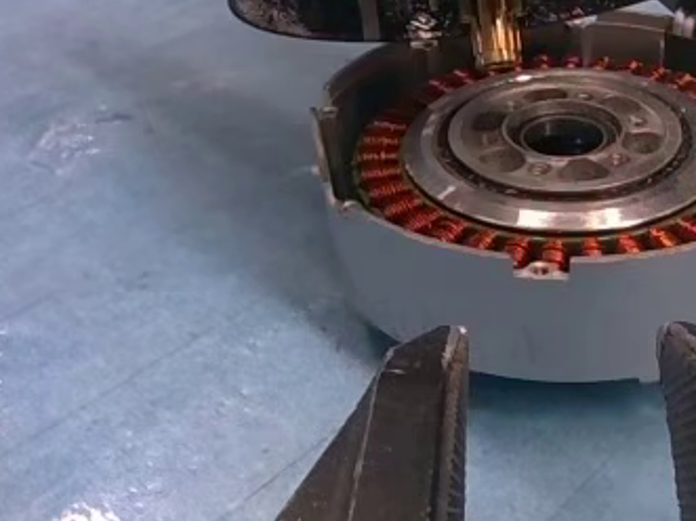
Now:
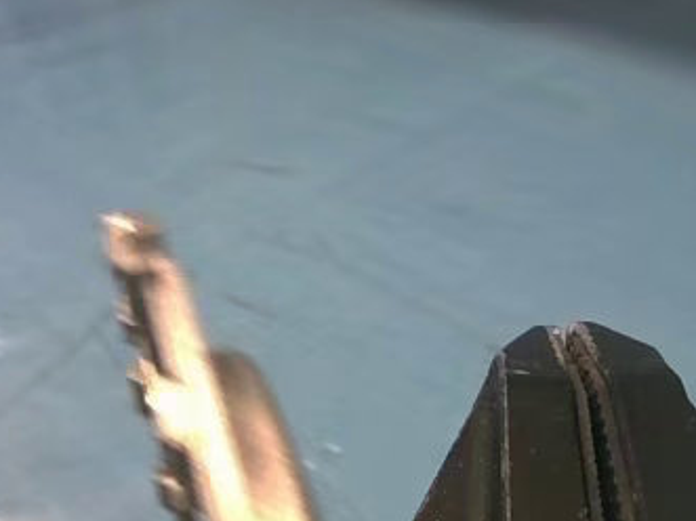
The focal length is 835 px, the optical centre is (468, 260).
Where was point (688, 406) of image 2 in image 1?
on the gripper
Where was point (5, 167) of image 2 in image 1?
out of view
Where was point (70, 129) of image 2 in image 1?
out of view
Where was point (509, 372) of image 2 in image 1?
on the gripper
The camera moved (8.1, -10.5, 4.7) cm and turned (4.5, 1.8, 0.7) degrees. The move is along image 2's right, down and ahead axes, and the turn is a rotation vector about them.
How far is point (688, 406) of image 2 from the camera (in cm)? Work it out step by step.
In image 1: it moves with the camera, so can't triangulate
Depth: about 7.8 cm
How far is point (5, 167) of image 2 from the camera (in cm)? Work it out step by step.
In image 1: out of view, so can't triangulate
Depth: about 36.1 cm
